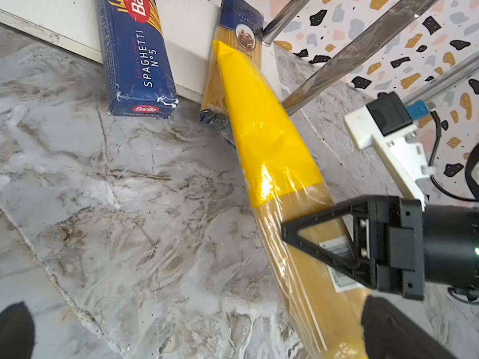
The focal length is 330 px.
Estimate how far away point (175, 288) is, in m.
0.36
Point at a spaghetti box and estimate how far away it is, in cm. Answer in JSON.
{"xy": [142, 90], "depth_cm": 32.8}
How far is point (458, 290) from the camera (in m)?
0.25
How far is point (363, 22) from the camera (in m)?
0.75
